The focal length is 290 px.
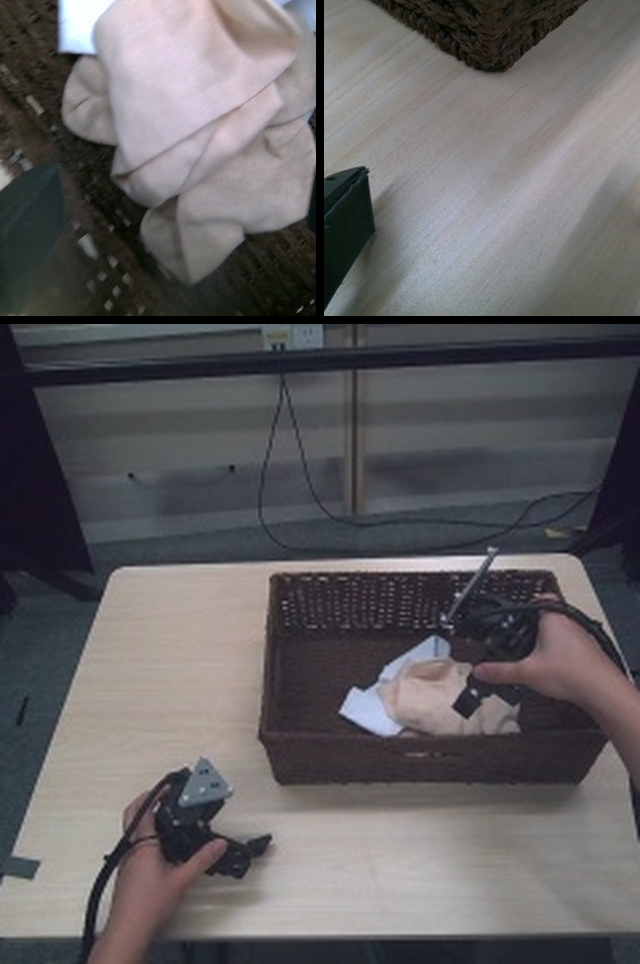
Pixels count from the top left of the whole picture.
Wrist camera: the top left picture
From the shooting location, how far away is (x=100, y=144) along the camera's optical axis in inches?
7.78

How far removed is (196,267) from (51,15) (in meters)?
0.184

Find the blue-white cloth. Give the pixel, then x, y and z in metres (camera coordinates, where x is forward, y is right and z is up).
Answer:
[75, 23], at (0.174, -0.049, 0.081)

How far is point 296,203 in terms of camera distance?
0.536ft

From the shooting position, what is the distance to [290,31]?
0.522 feet

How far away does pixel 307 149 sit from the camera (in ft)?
0.547

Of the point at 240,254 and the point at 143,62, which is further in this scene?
the point at 240,254

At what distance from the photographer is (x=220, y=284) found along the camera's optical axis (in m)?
0.204

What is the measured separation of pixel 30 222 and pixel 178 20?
0.448ft

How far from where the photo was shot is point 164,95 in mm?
160

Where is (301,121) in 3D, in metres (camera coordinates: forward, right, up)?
(0.166, 0.082, 0.021)

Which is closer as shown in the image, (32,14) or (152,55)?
(152,55)

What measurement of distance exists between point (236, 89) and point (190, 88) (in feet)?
0.081

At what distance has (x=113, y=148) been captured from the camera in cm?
19.8

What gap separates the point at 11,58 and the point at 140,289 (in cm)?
16.8

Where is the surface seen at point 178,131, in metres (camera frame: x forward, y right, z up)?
(0.159, 0.011, 0.015)

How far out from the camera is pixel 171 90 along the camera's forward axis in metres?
0.160

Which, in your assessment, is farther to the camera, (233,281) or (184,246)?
(233,281)
